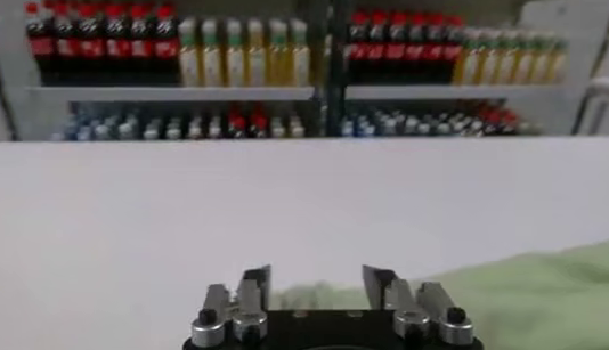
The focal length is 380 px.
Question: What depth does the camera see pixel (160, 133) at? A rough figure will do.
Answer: 52 inches.

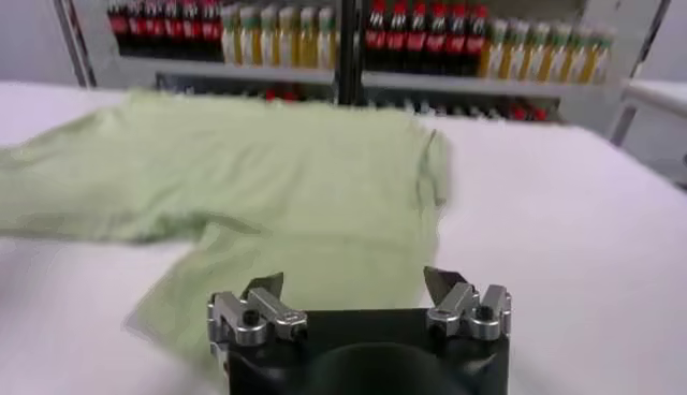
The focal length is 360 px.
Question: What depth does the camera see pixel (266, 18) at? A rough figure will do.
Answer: 49 inches.

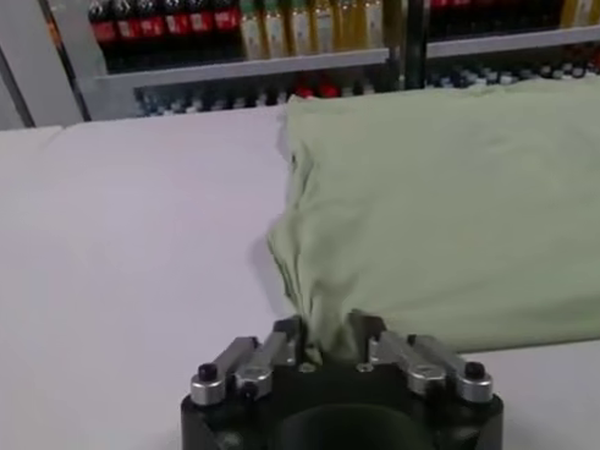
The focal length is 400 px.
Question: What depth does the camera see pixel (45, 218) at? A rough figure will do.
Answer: 15 inches.

